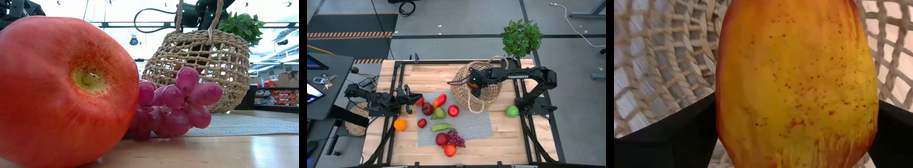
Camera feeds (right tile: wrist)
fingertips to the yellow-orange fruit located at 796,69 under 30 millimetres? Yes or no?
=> no
